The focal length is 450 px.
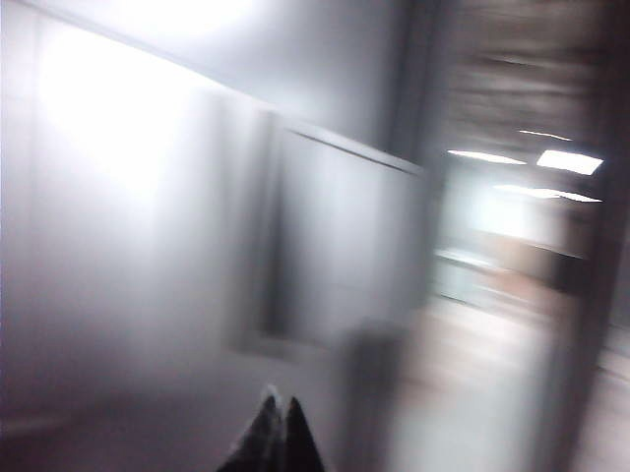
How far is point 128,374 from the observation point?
0.125 meters

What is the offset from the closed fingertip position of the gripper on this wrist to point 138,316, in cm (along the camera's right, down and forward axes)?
(-4.1, -1.6, 2.7)

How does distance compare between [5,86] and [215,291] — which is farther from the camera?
[215,291]

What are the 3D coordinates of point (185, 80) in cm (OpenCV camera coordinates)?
(-3.8, -4.3, 12.2)

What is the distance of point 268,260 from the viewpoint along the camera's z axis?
0.162 metres

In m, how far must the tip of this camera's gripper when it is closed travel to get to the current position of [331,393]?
0.132

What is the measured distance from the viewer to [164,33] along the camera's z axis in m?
0.118

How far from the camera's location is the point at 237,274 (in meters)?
0.151

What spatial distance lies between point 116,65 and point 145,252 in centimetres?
4.7

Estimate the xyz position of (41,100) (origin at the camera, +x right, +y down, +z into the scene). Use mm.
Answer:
(-58, -28, 93)

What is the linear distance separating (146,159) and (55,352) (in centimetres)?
5.1

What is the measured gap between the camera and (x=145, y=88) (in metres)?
0.112

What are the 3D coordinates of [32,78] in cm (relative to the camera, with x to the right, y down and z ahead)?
(-5.9, -3.2, 9.1)

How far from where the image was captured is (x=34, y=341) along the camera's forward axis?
102 millimetres

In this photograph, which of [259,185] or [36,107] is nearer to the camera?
[36,107]

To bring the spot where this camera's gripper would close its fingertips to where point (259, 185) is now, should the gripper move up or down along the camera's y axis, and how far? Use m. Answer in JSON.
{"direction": "up", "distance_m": 0.055}

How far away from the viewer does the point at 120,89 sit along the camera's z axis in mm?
107

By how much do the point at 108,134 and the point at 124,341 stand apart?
5.5 centimetres

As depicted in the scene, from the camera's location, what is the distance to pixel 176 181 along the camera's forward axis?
123 mm

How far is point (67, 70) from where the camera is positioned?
97 millimetres

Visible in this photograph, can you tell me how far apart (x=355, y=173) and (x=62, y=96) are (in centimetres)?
12.5

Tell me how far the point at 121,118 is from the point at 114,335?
0.183 feet

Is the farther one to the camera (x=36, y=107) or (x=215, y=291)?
(x=215, y=291)
